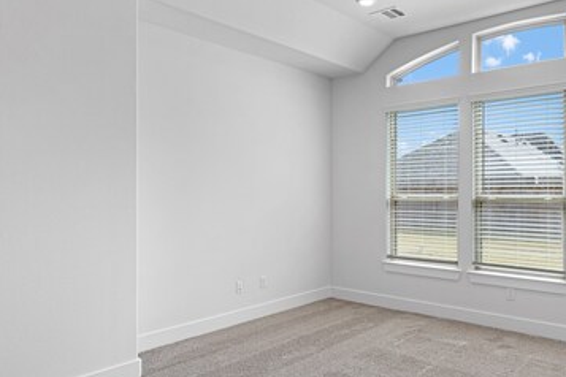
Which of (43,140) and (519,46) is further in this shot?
(519,46)

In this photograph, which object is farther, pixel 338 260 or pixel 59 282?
pixel 338 260

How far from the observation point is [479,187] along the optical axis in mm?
4471

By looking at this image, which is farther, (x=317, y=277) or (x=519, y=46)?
(x=317, y=277)

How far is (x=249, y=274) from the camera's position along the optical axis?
4.90 metres

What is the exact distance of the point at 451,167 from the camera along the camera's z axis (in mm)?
4727

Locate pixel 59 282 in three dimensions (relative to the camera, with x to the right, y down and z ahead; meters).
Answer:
(-1.38, 0.60, 3.25)

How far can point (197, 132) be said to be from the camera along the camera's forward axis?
4.49 metres

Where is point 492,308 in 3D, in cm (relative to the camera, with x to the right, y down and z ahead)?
(203, 116, 424)

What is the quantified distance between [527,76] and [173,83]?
3.18 m

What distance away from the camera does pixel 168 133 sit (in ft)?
14.1

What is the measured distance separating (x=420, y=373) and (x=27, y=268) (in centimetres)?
265

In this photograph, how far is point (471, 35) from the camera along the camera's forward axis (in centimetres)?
445

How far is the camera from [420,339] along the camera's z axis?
3.97 meters

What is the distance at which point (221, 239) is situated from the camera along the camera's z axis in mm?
4683

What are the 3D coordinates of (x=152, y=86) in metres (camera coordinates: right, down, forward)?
(-1.04, -0.85, 4.18)

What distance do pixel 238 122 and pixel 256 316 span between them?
1.97 meters

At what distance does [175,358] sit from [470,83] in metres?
3.66

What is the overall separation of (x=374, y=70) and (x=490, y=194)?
6.41ft

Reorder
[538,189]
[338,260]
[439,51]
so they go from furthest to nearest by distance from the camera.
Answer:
1. [338,260]
2. [439,51]
3. [538,189]

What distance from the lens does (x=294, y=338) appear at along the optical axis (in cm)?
419

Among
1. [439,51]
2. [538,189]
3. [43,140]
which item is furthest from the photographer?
[439,51]

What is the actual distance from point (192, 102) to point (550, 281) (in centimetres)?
361
